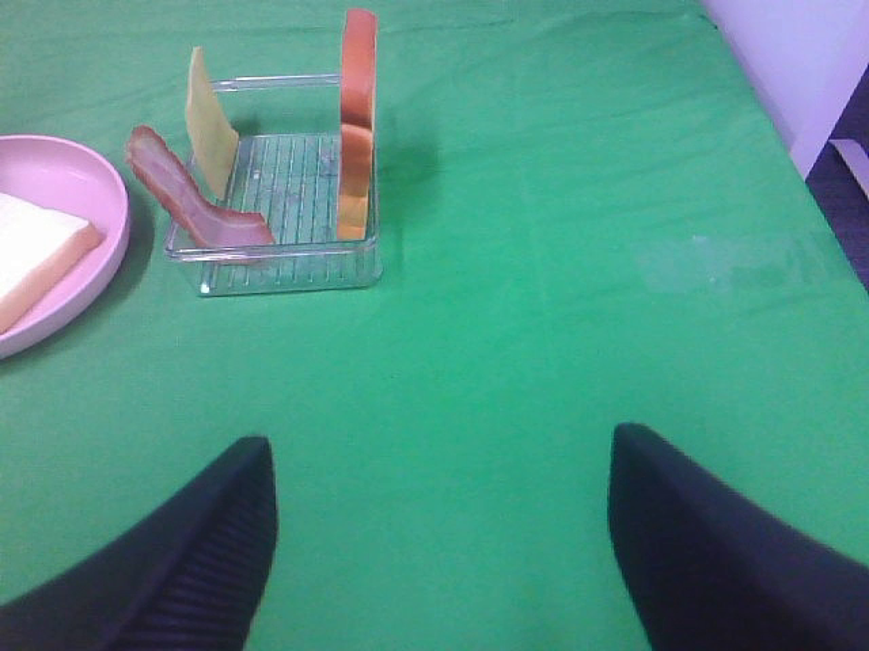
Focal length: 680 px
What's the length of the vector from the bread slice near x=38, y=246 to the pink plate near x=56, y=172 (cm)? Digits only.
9.6
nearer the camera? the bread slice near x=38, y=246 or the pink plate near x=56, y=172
bread slice
